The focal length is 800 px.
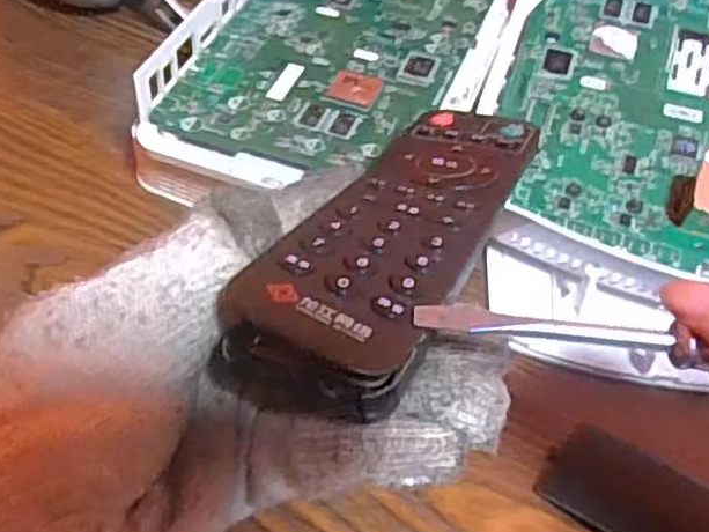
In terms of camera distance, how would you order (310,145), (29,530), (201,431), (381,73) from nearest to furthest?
(29,530) → (201,431) → (310,145) → (381,73)

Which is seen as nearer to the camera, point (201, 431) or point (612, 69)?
point (201, 431)

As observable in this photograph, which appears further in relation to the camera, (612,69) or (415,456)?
(612,69)

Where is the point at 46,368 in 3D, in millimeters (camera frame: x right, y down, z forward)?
(-69, 23, 176)

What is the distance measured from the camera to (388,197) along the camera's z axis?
237 millimetres

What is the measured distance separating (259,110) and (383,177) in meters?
0.088

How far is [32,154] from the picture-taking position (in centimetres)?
34.2

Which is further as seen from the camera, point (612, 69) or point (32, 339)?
point (612, 69)

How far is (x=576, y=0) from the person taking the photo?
38.0 centimetres

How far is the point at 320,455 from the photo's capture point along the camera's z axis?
0.636 feet

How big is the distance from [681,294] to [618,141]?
17.0 cm

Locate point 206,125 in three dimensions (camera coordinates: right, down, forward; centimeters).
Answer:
(-5.8, -5.5, 30.9)

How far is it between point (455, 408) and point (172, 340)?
0.226ft

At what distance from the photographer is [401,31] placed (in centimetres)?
35.7

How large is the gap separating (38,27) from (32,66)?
32 millimetres

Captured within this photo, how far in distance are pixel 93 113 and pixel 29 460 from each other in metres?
0.226

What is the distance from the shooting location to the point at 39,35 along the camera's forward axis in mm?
395

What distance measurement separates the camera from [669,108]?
350mm

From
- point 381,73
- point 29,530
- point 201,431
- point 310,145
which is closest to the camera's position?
point 29,530

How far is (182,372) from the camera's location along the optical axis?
184mm

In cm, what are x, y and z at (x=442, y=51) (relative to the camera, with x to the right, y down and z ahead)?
(3.8, -9.3, 34.9)

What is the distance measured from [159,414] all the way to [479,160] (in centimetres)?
13.8

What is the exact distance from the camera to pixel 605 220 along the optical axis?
0.324 meters
